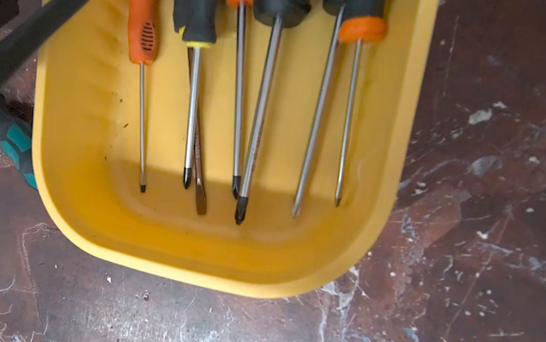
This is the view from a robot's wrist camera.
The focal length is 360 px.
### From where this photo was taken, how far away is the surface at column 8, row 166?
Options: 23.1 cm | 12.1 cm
23.1 cm

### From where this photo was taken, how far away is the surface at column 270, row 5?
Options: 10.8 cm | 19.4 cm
19.4 cm

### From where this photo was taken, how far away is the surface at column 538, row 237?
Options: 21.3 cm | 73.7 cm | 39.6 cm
21.3 cm

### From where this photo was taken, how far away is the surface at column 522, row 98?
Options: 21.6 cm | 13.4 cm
21.6 cm

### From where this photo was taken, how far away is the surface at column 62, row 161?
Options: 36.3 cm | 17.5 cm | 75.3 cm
17.5 cm

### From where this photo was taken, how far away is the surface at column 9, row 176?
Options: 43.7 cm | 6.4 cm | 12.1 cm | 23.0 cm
23.0 cm

